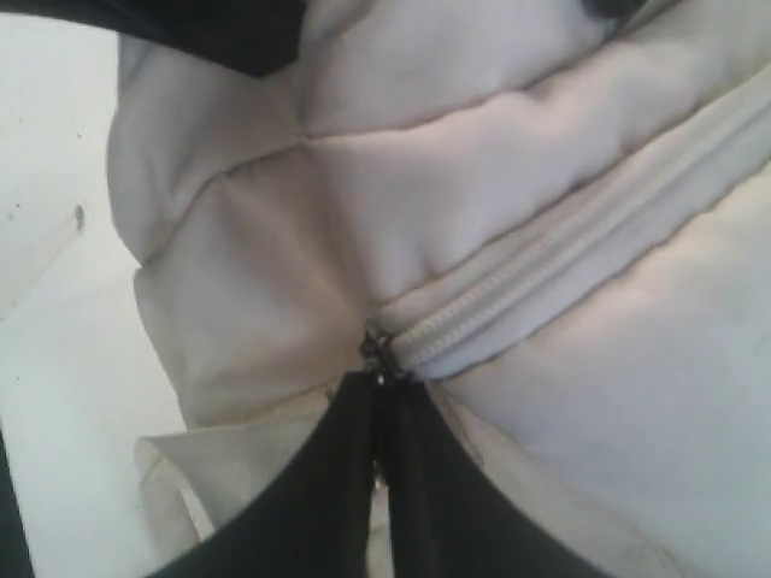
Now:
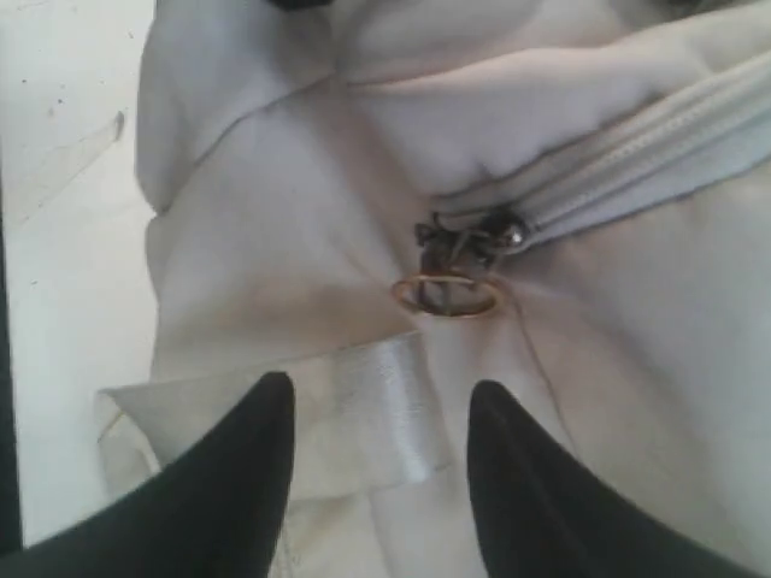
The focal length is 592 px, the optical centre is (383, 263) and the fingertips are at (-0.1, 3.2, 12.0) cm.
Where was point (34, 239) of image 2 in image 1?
[15, 335]
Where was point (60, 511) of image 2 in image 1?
out of view
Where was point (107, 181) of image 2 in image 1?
[77, 270]
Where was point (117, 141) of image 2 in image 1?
[80, 233]
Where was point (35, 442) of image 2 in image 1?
[50, 525]
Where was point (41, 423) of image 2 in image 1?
[57, 505]
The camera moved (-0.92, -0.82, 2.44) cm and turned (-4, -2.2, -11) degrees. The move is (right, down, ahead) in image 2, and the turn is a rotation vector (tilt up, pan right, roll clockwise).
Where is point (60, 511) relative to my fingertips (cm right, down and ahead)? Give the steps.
Same point in image 1: out of view, so can't triangulate
Depth by eye: about 27.7 cm
Right of the camera: about -14.9 cm
Down from the camera: about 11.5 cm
Offset = (right, down, depth) - fingertips = (-14.9, 11.5, 27.7) - (-0.1, 3.2, 12.0) = (-14.8, 8.3, 15.7) cm
Would closing now pinch that exact spot? no
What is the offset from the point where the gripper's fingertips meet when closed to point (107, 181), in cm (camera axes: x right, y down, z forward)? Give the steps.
Same point in image 1: (77, 270)
Lens distortion: small
With the camera's turn undone = (77, 270) rotated by (4, 2.2, 11) degrees = (112, 174)
Parallax in y = 174 - 181 = -7 px, too small to triangulate
Depth by eye: about 31.7 cm
Right of the camera: about -14.6 cm
Down from the camera: about -4.4 cm
Offset = (right, down, depth) - fingertips = (-14.6, -4.4, 31.7) - (-0.1, 3.2, 12.0) = (-14.5, -7.6, 19.7) cm
Would closing now pinch that exact spot? no
